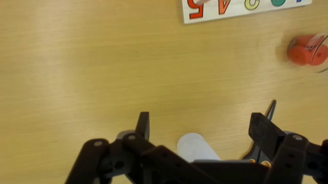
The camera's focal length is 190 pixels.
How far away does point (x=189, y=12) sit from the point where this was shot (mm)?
294 millimetres
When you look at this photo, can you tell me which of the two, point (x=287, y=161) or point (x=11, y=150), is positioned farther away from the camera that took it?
point (x=11, y=150)
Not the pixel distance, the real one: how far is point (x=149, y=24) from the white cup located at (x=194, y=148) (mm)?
219 millimetres
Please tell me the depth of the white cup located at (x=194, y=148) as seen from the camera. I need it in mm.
320 millimetres
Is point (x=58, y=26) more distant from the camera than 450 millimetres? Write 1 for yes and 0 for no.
0
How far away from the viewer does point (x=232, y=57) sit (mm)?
337 millimetres
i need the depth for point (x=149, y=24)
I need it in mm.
303 millimetres
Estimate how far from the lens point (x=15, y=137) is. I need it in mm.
340 millimetres
